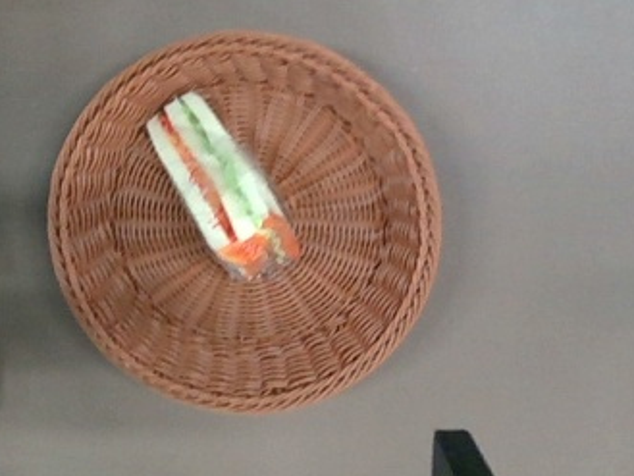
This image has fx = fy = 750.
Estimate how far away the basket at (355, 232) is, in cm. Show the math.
True size ≈ 29.4 cm
Edges: (49, 221), (440, 221)
Size in the image = 440 − 49 = 391 px
Depth = focal length × true size ÷ size in the image = 750 × 29.4 ÷ 391 = 56.4 cm
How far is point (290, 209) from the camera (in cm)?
59.9
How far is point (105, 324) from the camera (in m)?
0.583
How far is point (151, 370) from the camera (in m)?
0.588
